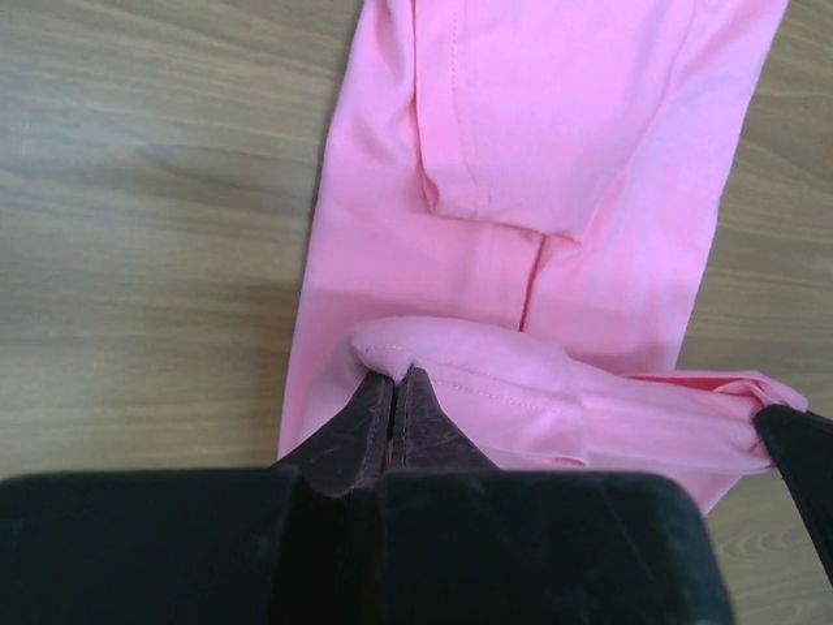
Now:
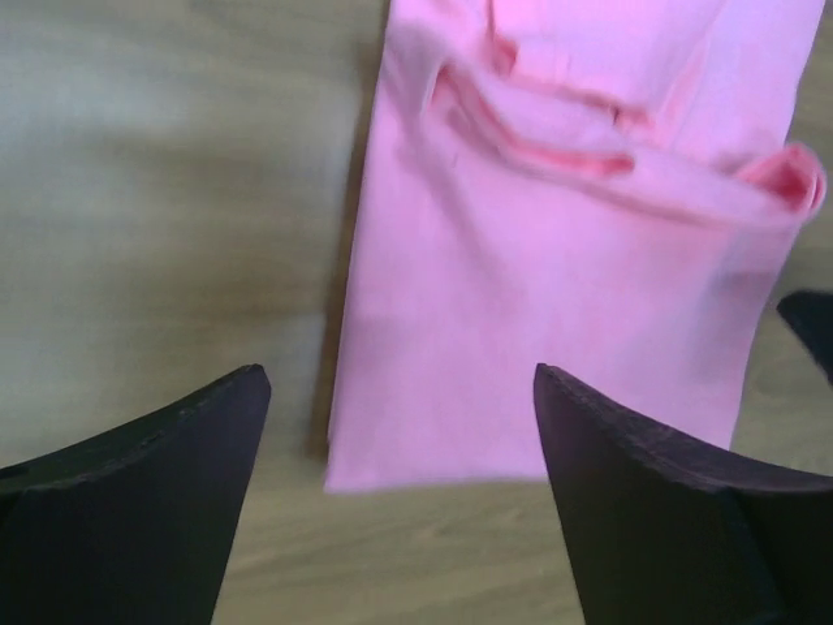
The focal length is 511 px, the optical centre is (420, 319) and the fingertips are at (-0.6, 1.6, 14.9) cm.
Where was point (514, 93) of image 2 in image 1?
[442, 225]
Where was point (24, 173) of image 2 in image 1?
out of view
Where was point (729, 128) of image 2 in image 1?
[655, 242]
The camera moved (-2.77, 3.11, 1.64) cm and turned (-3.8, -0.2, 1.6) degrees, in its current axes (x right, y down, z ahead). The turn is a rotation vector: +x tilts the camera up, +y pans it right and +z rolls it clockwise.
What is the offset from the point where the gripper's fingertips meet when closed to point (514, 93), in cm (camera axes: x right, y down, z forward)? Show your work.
In image 1: (442, 225)
Lens distortion: small
Corrected for the turn = (442, 225) rotated by (3.8, 0.2, -1.6) degrees = (441, 189)
Disparity in y = 189 - 93 = 96 px
Pixels from centre = 189 - 319 = -130 px
Depth = (focal length * move down - pixels from centre * move ahead) / disparity = (511 * 3.11 - (-130) * 1.64) / 96 = (1589.21 - (-213.2)) / 96 = 1802.41 / 96 = 18.8 cm
Right of the camera = (x - centre x) * depth / focal length = (514 - 420) * 18.8 / 511 = 3.5 cm
Down from the camera = (y - centre y) * depth / focal length = (93 - 319) * 18.8 / 511 = -8.3 cm
Offset = (right, down, depth) - fingertips = (3.5, -8.3, 18.8) - (-0.6, 1.6, 14.9) = (4.1, -9.9, 3.9) cm
Between the fingers? no
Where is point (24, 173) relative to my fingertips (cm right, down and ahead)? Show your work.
In image 1: out of view, so can't triangulate
Depth by eye ≈ 14.9 cm
Right of the camera ≈ -11.7 cm
Down from the camera ≈ -4.3 cm
Offset = (right, down, depth) - fingertips = (-11.7, -4.3, 14.9) - (-0.6, 1.6, 14.9) = (-11.1, -5.9, 0.0) cm
Between the fingers? no
